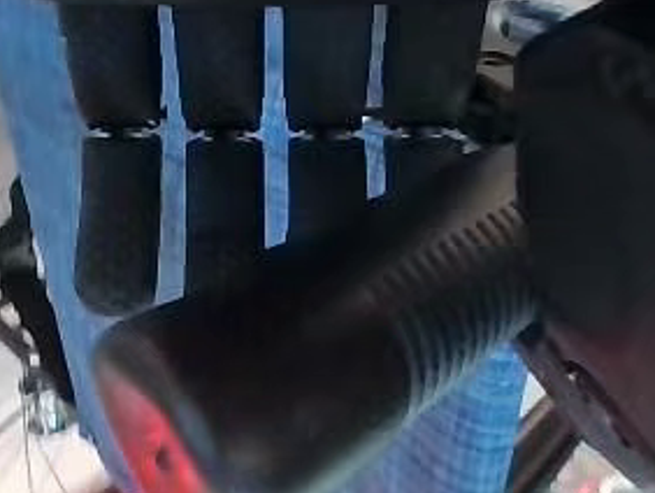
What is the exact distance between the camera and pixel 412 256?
9.3 centimetres

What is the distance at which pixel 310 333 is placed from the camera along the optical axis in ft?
0.28

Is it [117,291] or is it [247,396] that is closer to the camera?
[247,396]

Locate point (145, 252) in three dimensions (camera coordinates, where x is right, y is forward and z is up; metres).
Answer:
(-0.035, 0.134, -0.001)

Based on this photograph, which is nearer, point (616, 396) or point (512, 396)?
point (616, 396)

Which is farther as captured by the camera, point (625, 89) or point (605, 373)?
point (605, 373)

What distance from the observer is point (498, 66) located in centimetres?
12.9

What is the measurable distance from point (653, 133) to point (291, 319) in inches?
1.72

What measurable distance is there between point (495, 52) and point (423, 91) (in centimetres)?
2.0

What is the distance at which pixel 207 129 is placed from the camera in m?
0.13

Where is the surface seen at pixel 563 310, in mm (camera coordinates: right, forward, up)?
(29, 88, -8)

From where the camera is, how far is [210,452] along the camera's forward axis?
7.7cm

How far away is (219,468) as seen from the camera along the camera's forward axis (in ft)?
0.25

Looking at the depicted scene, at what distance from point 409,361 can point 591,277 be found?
2.4 cm

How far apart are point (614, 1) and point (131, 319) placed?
0.202 feet

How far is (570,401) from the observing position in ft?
0.34

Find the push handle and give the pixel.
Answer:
[305, 363]

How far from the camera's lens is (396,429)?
0.09m
